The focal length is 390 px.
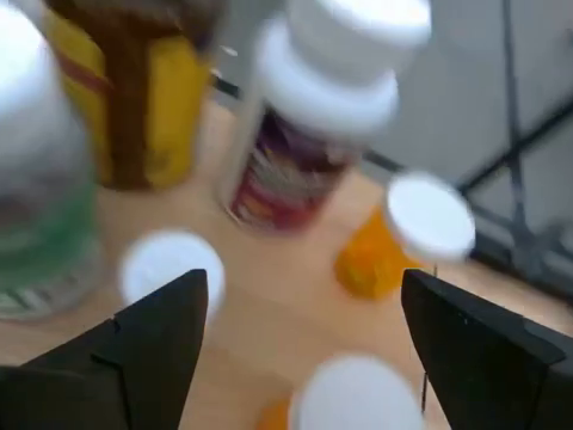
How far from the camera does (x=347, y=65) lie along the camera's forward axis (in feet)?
0.46

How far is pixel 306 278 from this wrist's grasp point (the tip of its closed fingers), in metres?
0.11

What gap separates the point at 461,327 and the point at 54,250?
0.12 metres

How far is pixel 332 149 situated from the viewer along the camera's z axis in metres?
0.16

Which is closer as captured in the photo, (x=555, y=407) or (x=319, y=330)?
(x=555, y=407)

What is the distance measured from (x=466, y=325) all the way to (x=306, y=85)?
10.1 centimetres

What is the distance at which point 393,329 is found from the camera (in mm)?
218

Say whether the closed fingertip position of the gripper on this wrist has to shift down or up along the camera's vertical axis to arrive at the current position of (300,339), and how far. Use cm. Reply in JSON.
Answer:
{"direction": "down", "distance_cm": 4.5}

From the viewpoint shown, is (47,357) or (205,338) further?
(205,338)

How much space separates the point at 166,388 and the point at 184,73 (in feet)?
0.41

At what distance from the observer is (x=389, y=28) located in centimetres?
12.6

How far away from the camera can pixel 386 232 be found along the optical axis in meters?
0.17

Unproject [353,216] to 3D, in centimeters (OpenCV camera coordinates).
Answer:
(4.3, 0.1, 25.0)

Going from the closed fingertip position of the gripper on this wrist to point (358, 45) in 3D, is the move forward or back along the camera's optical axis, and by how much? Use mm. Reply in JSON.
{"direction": "forward", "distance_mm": 22}

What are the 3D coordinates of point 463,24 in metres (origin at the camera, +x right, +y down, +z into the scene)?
(1.063, -1.143, 2.354)

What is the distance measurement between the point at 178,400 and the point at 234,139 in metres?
0.13

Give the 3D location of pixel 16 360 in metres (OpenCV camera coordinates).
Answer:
(-0.114, 0.061, 0.157)

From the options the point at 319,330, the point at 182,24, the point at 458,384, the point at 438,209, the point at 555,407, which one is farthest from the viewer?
the point at 319,330

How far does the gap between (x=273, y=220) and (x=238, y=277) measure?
0.04 meters

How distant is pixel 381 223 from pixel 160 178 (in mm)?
118

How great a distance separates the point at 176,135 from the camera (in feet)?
0.61

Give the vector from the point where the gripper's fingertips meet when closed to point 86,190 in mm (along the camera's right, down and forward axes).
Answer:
(-77, -28, 24)

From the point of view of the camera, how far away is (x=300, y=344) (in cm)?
19.7

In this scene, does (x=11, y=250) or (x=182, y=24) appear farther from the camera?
(x=182, y=24)

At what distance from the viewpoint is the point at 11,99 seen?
90mm

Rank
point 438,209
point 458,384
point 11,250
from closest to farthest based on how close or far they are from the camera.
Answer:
point 458,384 → point 11,250 → point 438,209

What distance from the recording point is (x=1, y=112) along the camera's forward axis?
0.09 meters
